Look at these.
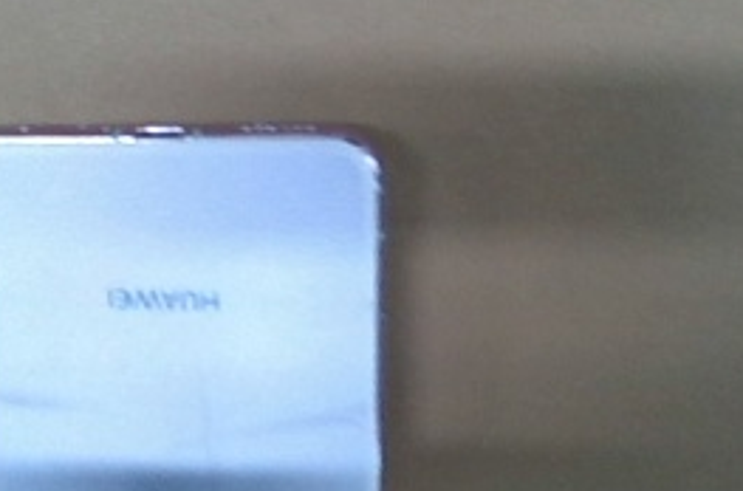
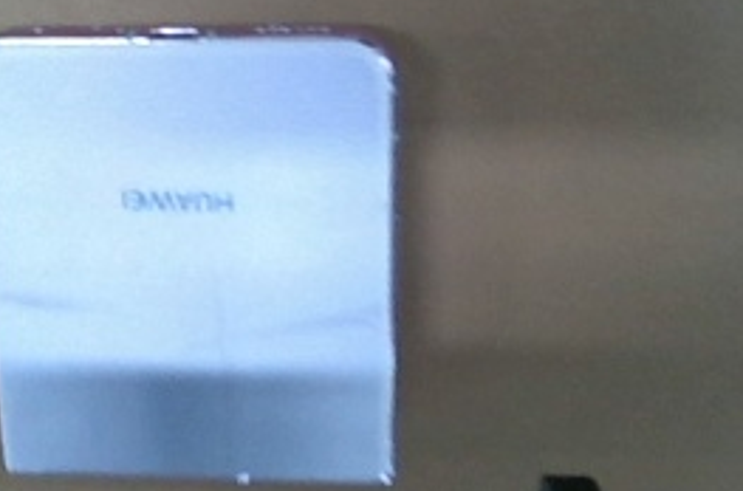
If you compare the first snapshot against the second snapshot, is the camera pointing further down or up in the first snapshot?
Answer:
up
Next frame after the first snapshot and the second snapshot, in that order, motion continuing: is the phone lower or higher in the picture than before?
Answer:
higher
